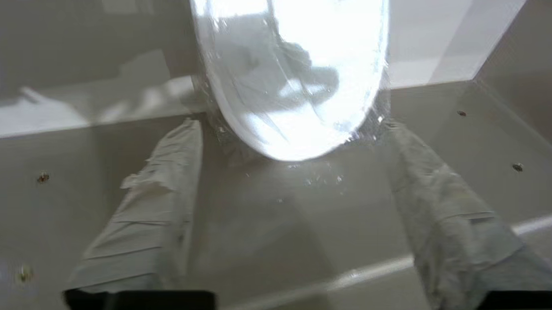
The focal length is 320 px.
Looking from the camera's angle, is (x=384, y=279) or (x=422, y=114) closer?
(x=384, y=279)

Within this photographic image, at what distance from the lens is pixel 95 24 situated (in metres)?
0.170

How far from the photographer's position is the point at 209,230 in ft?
0.603

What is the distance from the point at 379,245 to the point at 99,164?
0.590 feet

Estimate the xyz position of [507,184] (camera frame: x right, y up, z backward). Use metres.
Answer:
(0.164, -0.021, -0.231)

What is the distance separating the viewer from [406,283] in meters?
0.179

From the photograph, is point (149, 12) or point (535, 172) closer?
point (149, 12)

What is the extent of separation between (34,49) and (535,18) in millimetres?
355

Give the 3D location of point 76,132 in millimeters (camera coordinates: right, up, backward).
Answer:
(-137, 15, -215)

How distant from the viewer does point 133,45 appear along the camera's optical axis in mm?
186

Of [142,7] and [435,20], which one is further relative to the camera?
[435,20]

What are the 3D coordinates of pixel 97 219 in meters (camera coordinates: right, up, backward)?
(-0.101, -0.037, -0.179)

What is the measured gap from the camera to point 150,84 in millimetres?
209

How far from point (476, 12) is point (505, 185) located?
0.135m

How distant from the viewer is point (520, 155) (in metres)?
0.251

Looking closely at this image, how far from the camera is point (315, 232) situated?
7.48 inches

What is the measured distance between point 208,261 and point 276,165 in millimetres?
78

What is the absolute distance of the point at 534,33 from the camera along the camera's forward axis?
26.2 cm

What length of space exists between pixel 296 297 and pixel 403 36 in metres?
0.204

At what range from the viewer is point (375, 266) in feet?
0.592

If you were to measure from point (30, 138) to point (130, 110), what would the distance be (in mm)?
67
